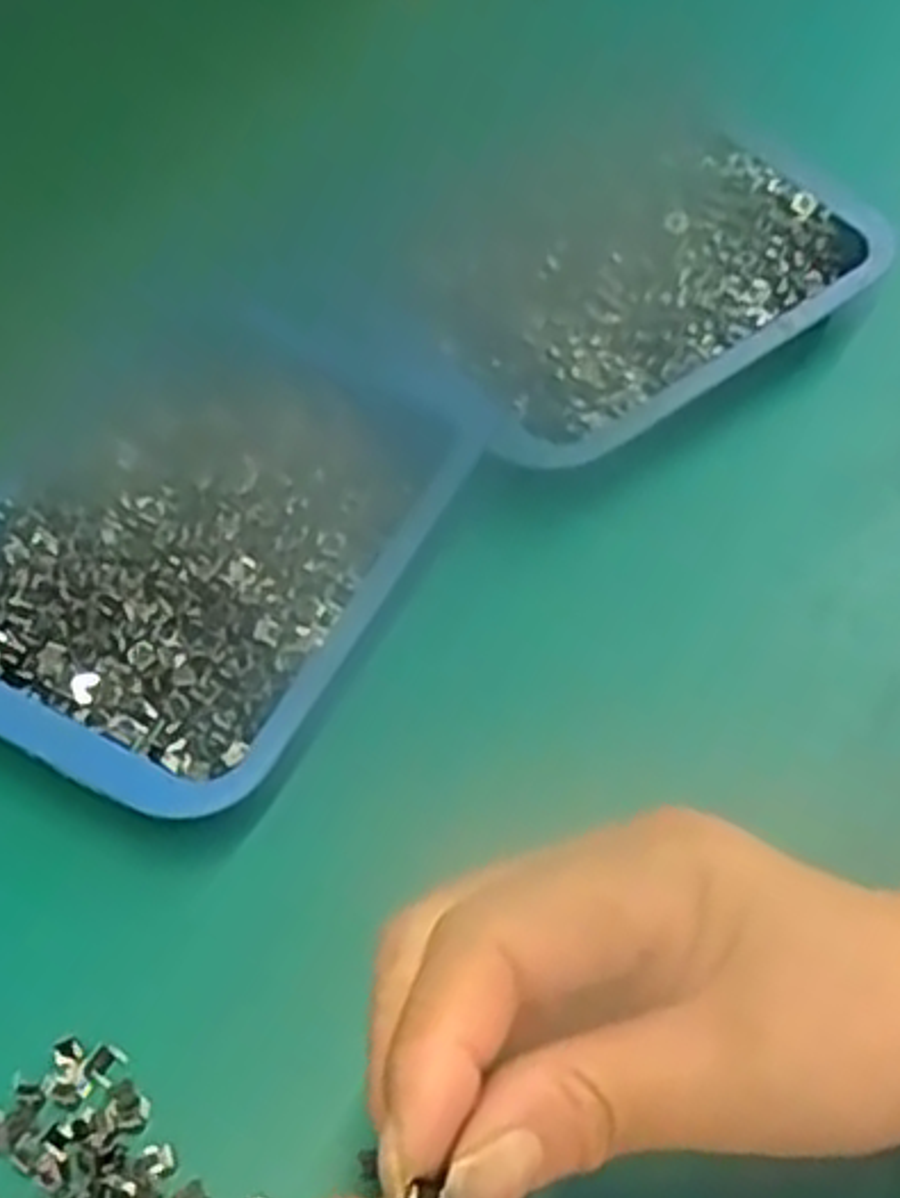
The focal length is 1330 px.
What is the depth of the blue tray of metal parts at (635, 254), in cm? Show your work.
Opposite edges: (442, 392), (770, 145)
Real size ≈ 12.7 cm
Apparent size = √((770 - 442)² + (392 - 145)²) = 411 px
Depth = focal length × real size / apparent size = 1330 × 12.7 / 411 = 41.1 cm
